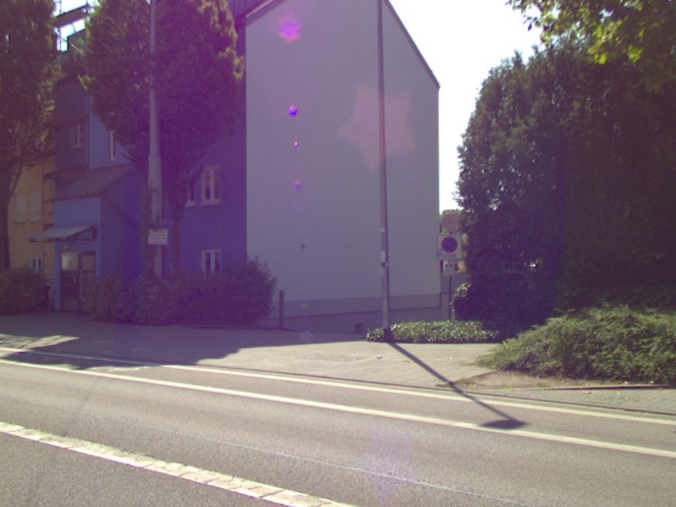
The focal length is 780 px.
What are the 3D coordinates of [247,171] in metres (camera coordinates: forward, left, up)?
(24.44, 2.87, 2.52)

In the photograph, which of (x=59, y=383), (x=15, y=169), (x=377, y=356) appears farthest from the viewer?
(x=15, y=169)

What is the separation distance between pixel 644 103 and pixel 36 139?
67.7 feet

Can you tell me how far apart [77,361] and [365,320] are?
1573cm

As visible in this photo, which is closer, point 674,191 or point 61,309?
point 674,191

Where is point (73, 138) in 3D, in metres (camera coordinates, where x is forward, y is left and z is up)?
(30.89, 10.72, 4.50)

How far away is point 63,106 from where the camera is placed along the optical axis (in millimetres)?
31162

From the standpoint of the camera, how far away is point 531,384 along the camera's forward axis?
36.8 feet

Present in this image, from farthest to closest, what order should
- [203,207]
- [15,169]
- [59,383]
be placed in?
[15,169], [203,207], [59,383]

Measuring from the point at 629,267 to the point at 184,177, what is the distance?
12.6 metres

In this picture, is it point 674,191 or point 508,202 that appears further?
point 508,202

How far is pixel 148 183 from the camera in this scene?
87.0 ft

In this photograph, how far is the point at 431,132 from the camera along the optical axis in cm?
3294

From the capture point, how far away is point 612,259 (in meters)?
15.7

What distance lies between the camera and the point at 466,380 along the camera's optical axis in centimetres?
1138

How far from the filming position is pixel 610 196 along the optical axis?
1535 centimetres

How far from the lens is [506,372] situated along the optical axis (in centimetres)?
1203

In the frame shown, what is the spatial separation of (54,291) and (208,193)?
32.4 feet

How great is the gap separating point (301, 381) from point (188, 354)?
4.88 metres

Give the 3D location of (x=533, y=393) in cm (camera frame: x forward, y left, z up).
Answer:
(1015, -250, -176)

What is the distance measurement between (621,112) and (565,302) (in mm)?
3827

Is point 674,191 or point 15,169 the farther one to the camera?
point 15,169

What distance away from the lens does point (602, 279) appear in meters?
16.0
